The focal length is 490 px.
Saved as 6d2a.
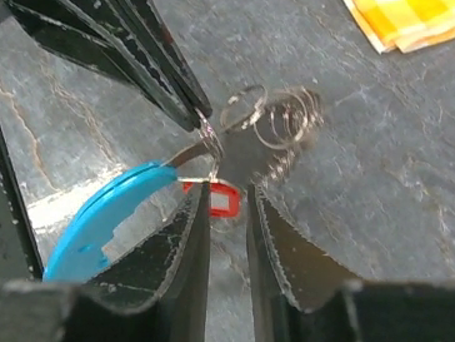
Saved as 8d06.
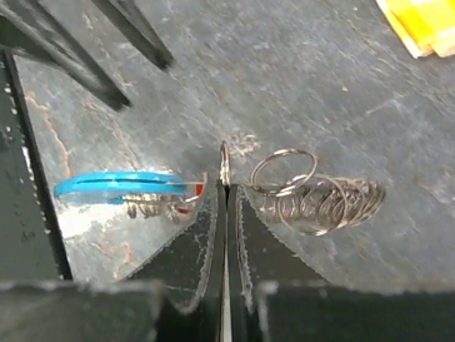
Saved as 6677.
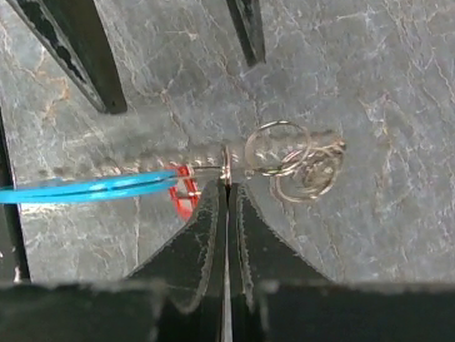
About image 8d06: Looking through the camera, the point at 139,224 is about 33.2 centimeters away.
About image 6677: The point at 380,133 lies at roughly 34.1 centimeters from the camera.
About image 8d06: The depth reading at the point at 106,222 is 33.6 centimeters.
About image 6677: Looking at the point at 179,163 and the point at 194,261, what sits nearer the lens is the point at 194,261.
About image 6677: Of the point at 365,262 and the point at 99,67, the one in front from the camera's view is the point at 99,67.
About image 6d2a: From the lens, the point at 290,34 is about 35.7 centimeters away.
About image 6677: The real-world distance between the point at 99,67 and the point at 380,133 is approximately 26.3 centimeters.
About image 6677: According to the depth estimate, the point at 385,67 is 33.4 centimeters from the camera.
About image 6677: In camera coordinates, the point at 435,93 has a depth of 34.3 centimeters.
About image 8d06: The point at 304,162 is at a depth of 32.5 centimeters.
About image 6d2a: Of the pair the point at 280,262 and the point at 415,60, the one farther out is the point at 415,60.
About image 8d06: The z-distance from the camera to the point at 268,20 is 35.0 centimeters.
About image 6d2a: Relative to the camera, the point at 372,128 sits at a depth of 34.0 centimeters.
